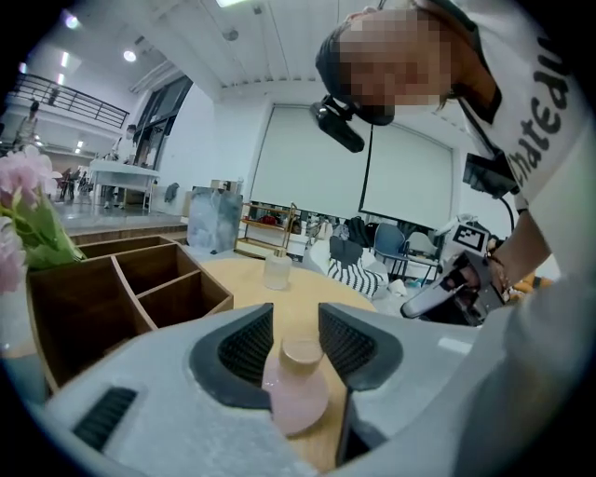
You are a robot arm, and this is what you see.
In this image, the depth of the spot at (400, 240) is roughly 177 cm.
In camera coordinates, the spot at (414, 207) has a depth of 190 cm.
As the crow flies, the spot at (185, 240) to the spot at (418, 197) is 361 cm.
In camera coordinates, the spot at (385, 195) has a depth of 195 cm.
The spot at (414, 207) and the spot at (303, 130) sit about 223 cm from each other.
